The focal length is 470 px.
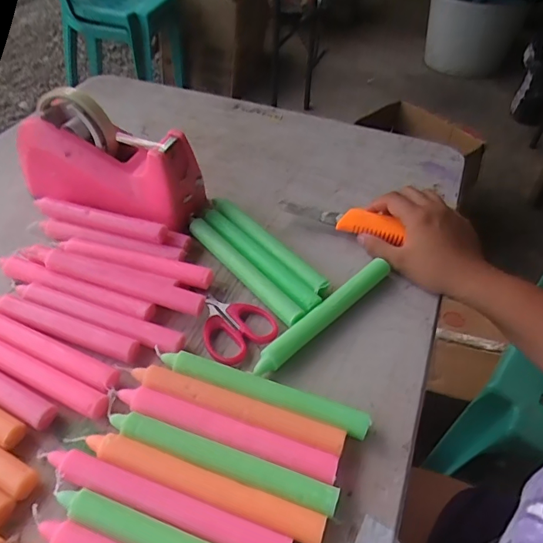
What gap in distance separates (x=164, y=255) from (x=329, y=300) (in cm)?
16.3

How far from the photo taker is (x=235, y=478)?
31.3cm

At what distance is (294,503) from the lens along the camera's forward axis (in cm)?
30.3

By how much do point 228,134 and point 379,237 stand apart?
29.0 centimetres

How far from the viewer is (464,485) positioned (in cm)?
53.0

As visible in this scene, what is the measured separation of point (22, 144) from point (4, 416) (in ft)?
0.894

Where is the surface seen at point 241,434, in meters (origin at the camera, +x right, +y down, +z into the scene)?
(-0.021, 0.114, 0.329)

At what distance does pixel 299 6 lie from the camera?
71.65 inches

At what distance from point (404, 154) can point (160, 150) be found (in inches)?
13.03

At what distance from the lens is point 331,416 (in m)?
0.344

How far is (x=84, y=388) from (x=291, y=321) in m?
0.169

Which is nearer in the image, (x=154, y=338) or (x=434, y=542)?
(x=154, y=338)

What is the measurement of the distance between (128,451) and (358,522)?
0.161 meters

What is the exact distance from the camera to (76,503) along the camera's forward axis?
0.297 metres

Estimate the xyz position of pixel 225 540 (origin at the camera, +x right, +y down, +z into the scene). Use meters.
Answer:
(-0.028, 0.165, 0.288)

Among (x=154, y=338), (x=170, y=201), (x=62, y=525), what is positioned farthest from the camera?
(x=170, y=201)

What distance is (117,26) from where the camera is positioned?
1976mm

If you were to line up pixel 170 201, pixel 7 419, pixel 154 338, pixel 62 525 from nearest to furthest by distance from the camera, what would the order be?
pixel 62 525 < pixel 7 419 < pixel 154 338 < pixel 170 201

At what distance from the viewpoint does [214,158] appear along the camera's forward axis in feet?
1.938

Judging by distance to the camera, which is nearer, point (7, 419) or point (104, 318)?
point (7, 419)

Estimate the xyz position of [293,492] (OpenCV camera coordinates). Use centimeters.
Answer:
(1.4, 14.3, 30.5)

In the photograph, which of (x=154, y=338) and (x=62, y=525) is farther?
(x=154, y=338)

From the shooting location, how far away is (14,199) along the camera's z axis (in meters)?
0.525
